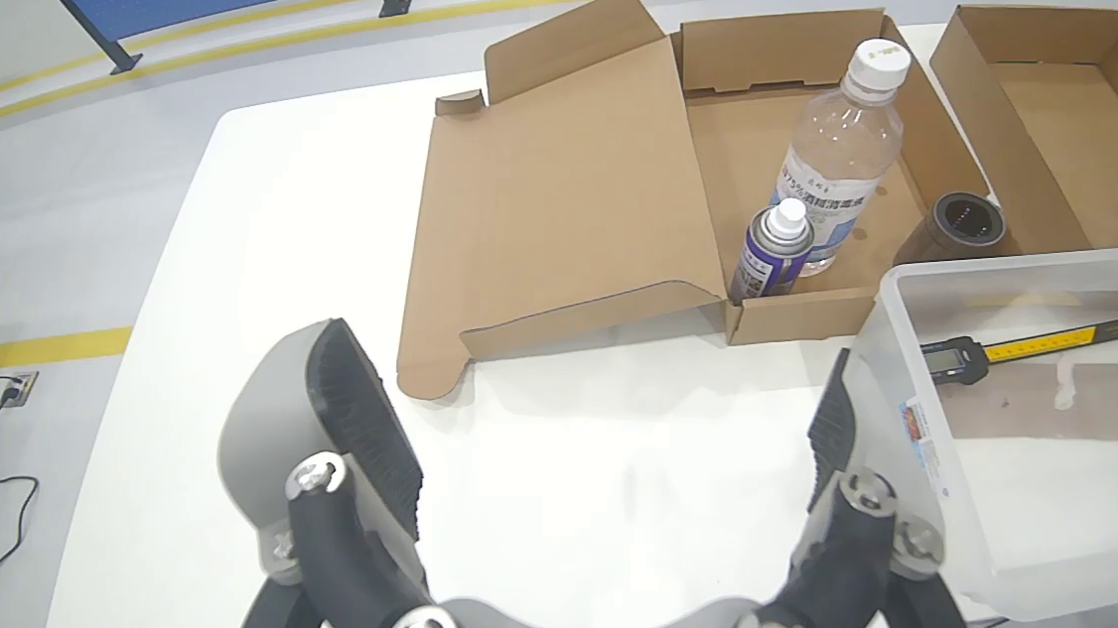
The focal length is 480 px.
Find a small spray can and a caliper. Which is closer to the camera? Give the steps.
Small spray can: pixel (771, 260), depth ≈ 31.7 cm
Caliper: pixel (1025, 346), depth ≈ 35.0 cm
Comparison: 31.7 < 35.0
Closer: small spray can
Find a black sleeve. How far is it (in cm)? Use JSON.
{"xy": [962, 222], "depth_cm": 34.6}
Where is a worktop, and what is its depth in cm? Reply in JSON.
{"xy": [300, 197], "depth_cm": 50.3}
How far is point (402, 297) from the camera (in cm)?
43.1
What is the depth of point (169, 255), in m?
0.49
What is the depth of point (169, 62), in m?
2.16
